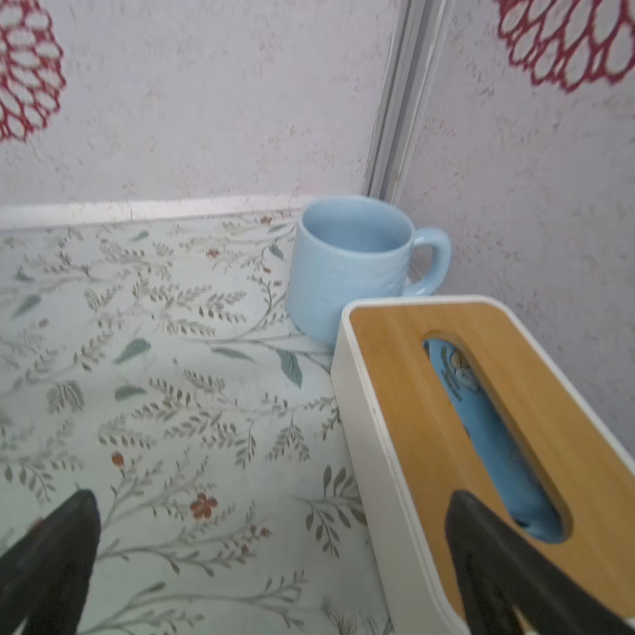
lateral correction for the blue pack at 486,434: right
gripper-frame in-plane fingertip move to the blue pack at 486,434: 0.13 m to the right, 0.07 m down
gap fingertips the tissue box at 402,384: 0.14 m
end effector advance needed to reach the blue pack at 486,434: 0.10 m
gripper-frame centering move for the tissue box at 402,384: 0.07 m to the right, 0.04 m down
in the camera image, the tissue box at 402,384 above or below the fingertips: above
